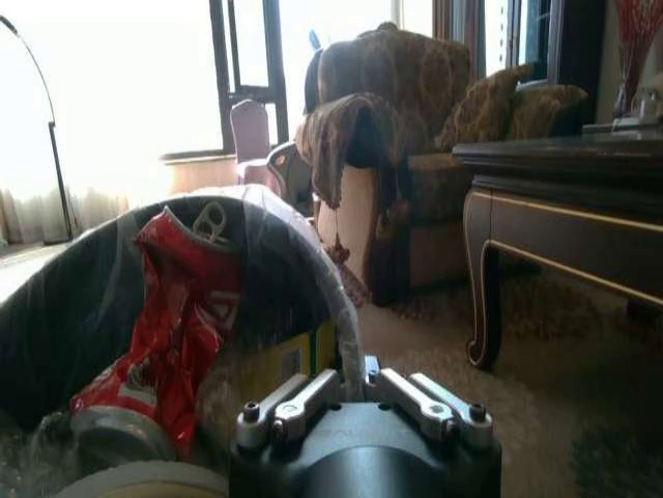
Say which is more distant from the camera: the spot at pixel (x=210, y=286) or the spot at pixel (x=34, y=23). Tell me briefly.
The spot at pixel (x=34, y=23) is further.
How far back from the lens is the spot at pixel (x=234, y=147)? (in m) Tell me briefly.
I'd estimate 3.70 m.
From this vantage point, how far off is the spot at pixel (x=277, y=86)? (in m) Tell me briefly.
Roughly 3.72 m.
